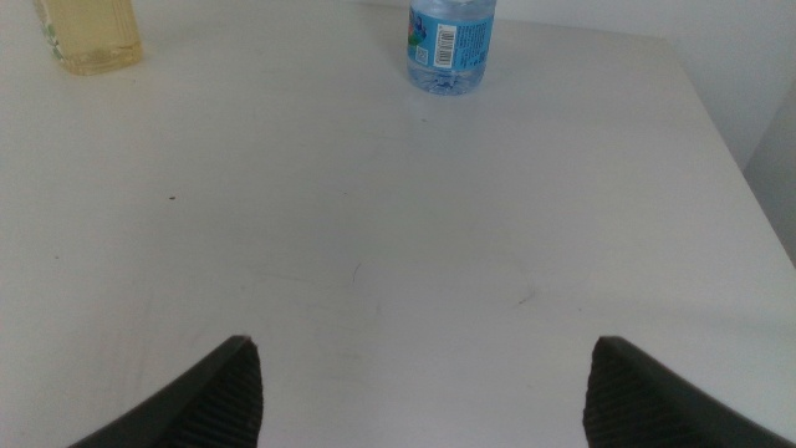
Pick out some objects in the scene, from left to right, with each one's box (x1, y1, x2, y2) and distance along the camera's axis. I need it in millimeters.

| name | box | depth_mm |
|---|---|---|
| yellow liquid bottle | [34, 0, 142, 75] | 429 |
| clear plastic water bottle | [408, 0, 496, 95] | 438 |

